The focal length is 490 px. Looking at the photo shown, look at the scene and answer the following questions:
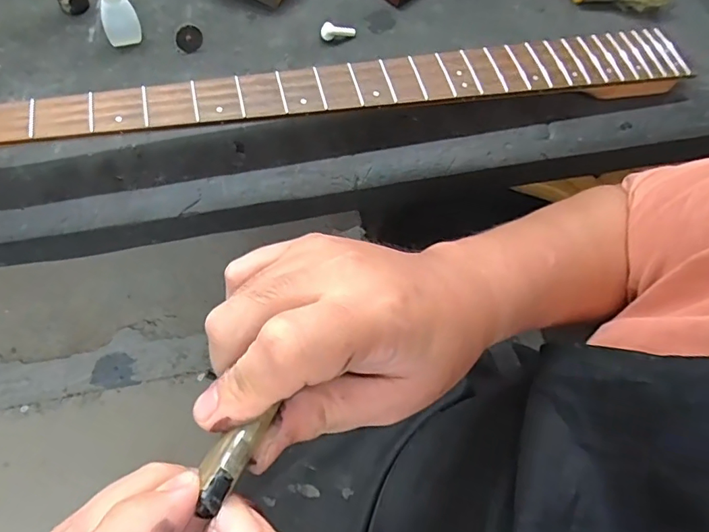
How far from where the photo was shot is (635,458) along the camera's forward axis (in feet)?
0.858

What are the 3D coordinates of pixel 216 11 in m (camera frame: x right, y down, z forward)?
(-0.150, -0.275, 0.487)

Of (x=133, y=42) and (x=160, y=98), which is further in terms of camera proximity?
(x=133, y=42)

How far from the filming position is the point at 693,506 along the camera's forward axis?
23.5 cm

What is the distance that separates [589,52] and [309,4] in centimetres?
28.4

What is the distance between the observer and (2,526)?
36.21 inches

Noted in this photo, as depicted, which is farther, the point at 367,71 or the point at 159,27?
the point at 159,27

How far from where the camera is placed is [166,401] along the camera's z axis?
3.414 ft

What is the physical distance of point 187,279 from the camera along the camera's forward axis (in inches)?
43.62

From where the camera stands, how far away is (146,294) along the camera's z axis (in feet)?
3.558

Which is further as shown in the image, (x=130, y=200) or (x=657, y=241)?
(x=130, y=200)

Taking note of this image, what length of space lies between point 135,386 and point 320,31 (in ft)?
2.825

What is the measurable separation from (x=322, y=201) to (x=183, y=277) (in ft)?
2.528

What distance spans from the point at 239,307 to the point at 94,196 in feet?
0.909

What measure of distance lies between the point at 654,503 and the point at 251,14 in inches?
19.81

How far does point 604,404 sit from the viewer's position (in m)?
0.279

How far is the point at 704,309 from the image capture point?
279 mm

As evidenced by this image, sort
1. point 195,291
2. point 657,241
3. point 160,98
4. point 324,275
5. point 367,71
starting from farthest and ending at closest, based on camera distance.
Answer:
point 195,291 → point 367,71 → point 160,98 → point 657,241 → point 324,275

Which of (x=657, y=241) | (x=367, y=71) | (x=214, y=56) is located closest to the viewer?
(x=657, y=241)

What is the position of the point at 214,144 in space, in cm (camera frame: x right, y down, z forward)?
(-13.0, -11.1, 42.5)

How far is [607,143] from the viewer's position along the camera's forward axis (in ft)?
1.582

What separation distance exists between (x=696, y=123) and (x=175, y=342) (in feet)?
3.130

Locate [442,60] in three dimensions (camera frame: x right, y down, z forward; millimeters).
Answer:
(77, -190, 446)
